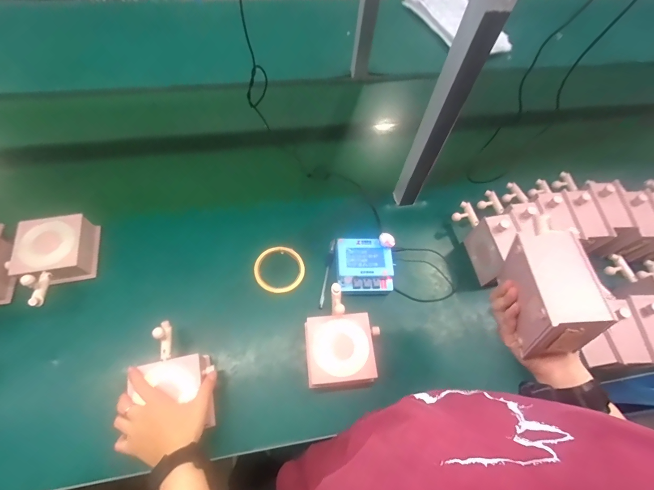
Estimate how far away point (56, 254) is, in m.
0.52
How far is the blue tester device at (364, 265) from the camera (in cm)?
62.0
